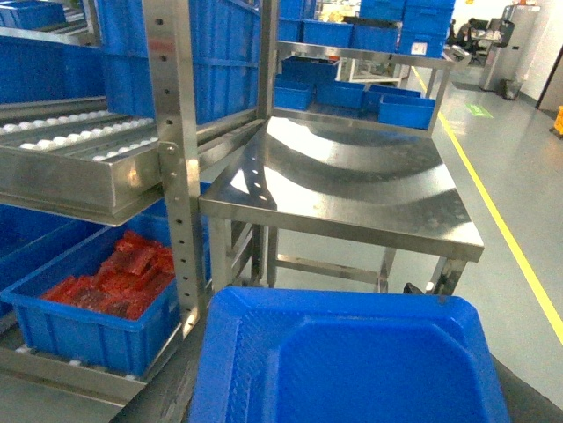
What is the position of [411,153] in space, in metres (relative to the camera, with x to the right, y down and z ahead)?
(0.356, -0.195, 1.036)

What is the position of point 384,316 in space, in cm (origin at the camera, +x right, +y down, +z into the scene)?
(1.8, 1.9, 6.9)

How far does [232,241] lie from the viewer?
0.836 metres

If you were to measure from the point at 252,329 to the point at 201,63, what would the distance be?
3.078ft

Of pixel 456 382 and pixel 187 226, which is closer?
pixel 456 382

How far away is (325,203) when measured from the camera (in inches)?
28.99

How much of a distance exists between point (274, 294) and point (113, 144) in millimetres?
886

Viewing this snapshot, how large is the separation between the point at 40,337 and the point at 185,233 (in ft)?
1.598

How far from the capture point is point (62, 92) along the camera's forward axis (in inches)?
40.59

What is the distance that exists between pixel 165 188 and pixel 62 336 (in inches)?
19.01

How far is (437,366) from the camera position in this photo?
63 millimetres

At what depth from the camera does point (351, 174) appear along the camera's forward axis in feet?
2.882

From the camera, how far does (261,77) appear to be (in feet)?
3.764

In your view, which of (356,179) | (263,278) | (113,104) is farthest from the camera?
(263,278)

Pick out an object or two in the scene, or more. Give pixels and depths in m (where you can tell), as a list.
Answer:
- bottom shelf (62,370): 0.836 m
- blue bin (352,361)

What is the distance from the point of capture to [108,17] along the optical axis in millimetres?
910

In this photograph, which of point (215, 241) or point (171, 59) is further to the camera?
point (215, 241)

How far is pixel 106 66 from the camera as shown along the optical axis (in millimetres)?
962
